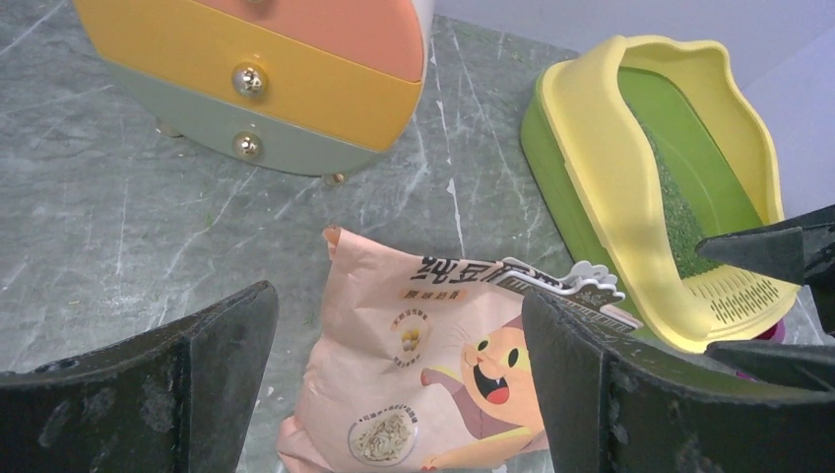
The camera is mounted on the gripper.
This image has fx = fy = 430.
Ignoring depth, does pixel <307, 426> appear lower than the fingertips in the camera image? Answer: Yes.
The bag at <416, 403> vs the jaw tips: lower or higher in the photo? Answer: Lower.
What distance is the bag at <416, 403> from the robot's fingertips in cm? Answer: 17.7 centimetres.
